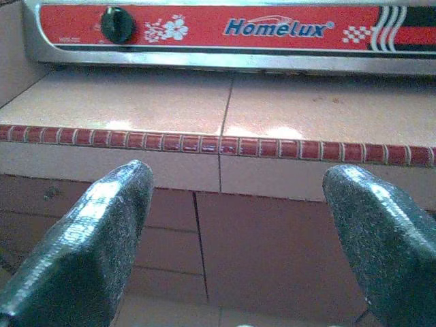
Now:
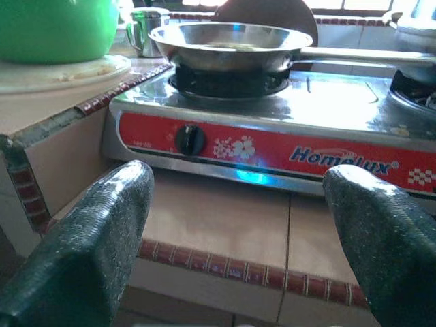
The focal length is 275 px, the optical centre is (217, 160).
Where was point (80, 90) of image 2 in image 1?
out of view
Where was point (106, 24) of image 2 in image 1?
out of view
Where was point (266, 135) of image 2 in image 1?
[197, 11]
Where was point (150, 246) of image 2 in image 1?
[87, 135]
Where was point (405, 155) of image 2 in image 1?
[340, 12]
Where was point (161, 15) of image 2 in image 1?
out of view
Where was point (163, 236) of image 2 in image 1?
[101, 125]
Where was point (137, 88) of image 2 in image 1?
out of view
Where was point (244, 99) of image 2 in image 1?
out of view
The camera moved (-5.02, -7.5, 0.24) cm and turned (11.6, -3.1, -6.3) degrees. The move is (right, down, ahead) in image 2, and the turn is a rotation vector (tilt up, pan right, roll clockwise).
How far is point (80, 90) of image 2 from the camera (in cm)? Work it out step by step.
Match in image 1: out of view, so can't triangulate
Depth by eye ~ 41.9 cm
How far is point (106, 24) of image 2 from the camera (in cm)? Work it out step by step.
Match in image 1: out of view, so can't triangulate
Depth by eye ~ 52.8 cm
